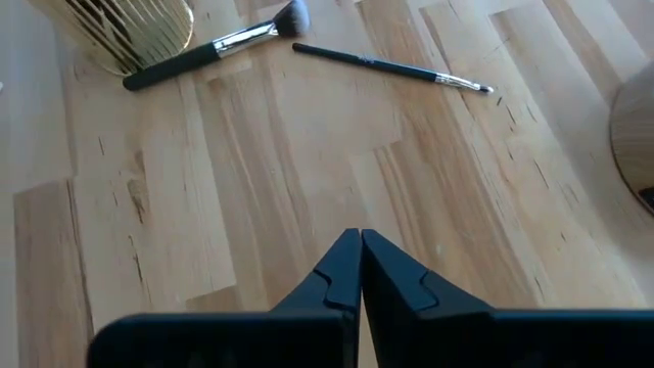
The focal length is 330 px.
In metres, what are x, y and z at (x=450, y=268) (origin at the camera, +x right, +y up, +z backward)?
(0.068, -0.049, -0.196)

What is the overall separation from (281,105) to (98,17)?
0.122 meters

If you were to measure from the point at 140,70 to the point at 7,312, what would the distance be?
175 mm

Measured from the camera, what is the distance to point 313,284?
0.068m

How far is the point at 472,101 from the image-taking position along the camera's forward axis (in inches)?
8.90

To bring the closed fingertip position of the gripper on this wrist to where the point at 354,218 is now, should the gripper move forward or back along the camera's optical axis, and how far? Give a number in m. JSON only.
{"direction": "forward", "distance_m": 0.098}

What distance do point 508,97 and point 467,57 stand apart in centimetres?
4.1

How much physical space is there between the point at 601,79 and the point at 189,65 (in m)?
0.288

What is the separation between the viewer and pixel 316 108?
229 millimetres

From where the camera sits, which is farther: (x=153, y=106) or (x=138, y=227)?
(x=153, y=106)

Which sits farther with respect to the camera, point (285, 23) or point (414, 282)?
point (285, 23)

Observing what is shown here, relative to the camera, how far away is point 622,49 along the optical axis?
0.764 ft

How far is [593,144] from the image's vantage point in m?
0.214

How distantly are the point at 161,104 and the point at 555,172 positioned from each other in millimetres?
269

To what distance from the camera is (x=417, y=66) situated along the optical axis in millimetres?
235

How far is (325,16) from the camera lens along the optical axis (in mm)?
250

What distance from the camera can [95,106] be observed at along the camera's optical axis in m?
0.236

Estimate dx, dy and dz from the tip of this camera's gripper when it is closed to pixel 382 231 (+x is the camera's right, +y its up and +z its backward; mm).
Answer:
(19, -10, -95)

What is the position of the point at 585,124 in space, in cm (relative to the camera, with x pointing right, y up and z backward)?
(16.6, 4.1, -21.8)

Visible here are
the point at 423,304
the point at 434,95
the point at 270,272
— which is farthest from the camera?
the point at 434,95

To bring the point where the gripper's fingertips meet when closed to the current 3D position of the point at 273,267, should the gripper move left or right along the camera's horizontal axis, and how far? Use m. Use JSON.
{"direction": "left", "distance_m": 0.048}

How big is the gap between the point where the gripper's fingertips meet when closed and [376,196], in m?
0.103

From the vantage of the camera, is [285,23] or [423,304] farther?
[285,23]

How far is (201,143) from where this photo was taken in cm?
22.5

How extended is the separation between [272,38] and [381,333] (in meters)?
0.228

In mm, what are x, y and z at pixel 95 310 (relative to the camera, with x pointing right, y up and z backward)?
(-144, -75, -197)

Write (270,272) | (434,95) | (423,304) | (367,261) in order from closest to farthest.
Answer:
(423,304) < (367,261) < (270,272) < (434,95)
